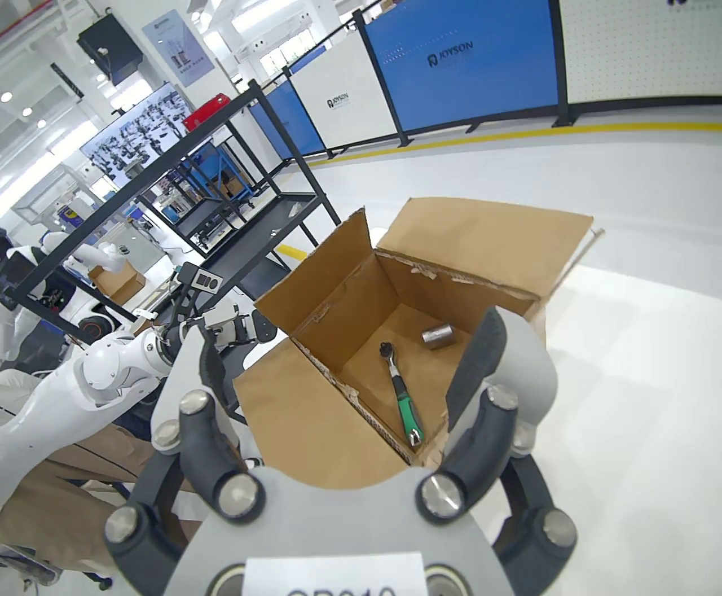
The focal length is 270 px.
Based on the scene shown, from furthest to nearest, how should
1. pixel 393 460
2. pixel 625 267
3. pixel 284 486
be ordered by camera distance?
pixel 625 267 > pixel 393 460 > pixel 284 486

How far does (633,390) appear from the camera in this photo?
32.5cm

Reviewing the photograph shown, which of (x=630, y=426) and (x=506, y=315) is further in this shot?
(x=630, y=426)

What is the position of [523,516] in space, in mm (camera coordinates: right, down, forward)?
(42, 55, 64)

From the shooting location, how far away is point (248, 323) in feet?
1.44

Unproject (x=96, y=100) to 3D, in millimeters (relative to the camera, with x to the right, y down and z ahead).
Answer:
(-3158, -2342, 3048)

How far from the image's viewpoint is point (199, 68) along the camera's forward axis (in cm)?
308.2

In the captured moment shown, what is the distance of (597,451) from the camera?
30.7cm

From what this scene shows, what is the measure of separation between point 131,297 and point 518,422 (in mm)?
1954

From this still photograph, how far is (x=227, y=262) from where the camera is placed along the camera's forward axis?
0.91 meters

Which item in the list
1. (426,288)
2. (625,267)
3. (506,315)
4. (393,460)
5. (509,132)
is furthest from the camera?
(509,132)

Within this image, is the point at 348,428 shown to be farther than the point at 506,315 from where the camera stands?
Yes

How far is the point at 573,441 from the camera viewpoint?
325 millimetres

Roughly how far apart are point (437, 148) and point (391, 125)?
64.6 cm

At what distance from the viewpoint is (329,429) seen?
30.8 cm

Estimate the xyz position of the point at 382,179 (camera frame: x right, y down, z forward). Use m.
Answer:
(0.251, -1.048, 2.542)

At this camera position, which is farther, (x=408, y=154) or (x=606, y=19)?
(x=408, y=154)

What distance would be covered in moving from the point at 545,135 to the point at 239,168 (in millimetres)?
3397

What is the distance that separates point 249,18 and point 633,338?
5530 mm

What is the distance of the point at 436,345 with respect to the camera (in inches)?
18.74

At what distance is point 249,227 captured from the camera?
1.03m

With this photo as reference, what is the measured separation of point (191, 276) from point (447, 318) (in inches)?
16.79

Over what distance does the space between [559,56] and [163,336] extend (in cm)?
243.9
